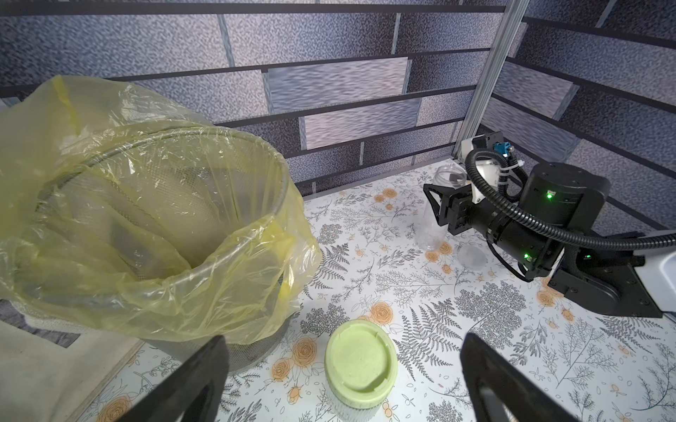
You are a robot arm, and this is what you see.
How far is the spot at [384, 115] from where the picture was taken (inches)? Close to 25.5 inches.
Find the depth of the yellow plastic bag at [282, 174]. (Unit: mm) Its depth is about 257 millimetres.
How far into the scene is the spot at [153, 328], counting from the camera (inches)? That's 6.8 inches.
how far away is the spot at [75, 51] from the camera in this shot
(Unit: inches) 13.1 inches, roughly.
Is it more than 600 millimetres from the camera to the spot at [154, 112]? nope
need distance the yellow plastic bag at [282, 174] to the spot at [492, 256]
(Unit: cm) My estimate is 50.6 centimetres.
